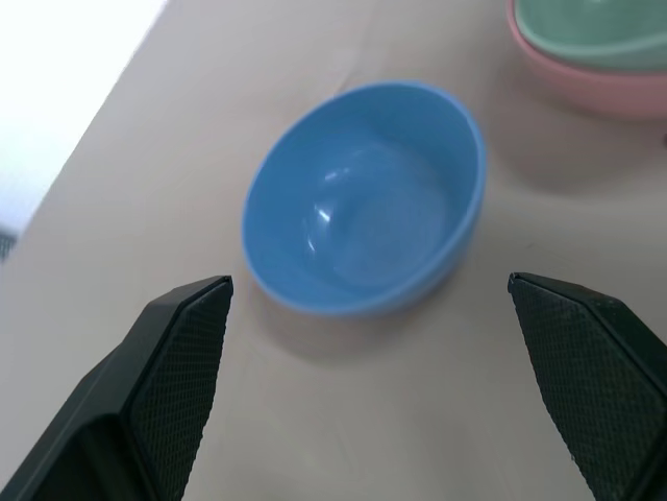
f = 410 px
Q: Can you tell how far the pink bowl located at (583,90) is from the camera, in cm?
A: About 18.2 cm.
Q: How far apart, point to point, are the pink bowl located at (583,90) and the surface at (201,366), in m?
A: I get 0.196 m.
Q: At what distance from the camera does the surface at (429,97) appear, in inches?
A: About 8.3 in from the camera.
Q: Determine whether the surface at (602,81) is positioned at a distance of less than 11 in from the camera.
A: yes
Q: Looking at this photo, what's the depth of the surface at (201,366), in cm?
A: I'd say 8.1 cm.
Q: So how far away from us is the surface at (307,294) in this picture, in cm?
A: Roughly 21.6 cm.
